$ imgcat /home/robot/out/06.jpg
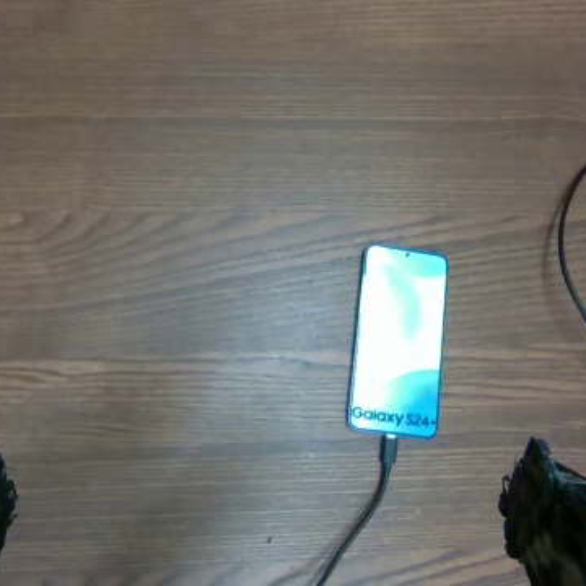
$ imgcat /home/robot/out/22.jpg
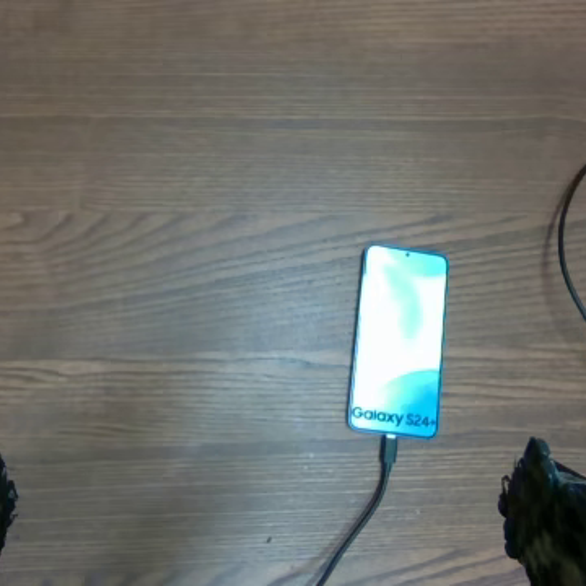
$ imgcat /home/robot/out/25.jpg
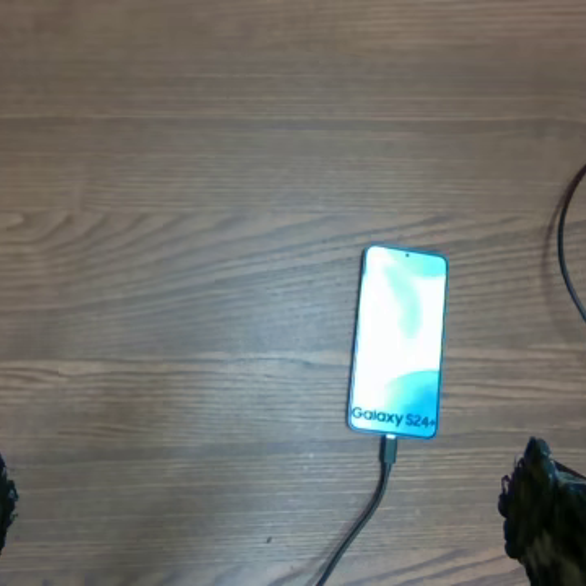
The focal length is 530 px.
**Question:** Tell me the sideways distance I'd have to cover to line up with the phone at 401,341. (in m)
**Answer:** right 0.112 m

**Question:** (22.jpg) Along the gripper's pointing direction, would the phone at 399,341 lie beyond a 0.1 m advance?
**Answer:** yep

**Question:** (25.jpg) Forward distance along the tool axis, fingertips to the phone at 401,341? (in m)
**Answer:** roughly 0.313 m

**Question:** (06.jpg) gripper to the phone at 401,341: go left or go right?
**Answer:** right

